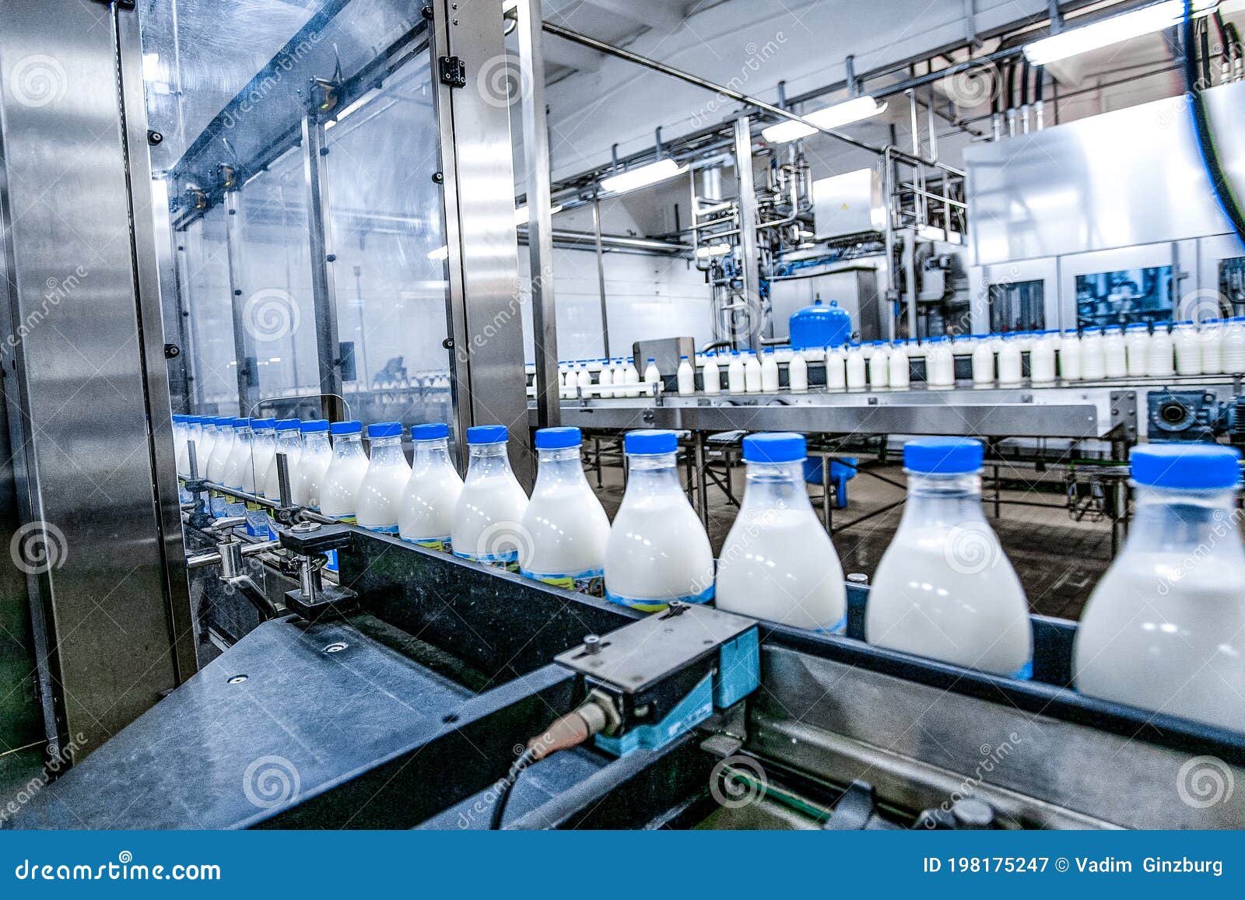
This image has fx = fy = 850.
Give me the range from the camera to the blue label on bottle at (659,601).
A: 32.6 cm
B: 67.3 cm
B
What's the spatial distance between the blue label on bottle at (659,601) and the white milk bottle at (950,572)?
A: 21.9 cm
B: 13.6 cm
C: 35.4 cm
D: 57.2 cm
A
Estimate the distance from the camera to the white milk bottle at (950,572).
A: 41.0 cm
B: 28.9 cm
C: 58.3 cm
C
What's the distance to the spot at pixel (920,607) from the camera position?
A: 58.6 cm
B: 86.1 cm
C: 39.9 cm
A
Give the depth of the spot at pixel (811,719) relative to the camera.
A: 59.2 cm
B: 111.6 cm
A
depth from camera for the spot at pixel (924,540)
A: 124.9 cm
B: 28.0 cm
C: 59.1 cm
C
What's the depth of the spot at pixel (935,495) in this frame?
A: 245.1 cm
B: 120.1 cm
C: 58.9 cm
C
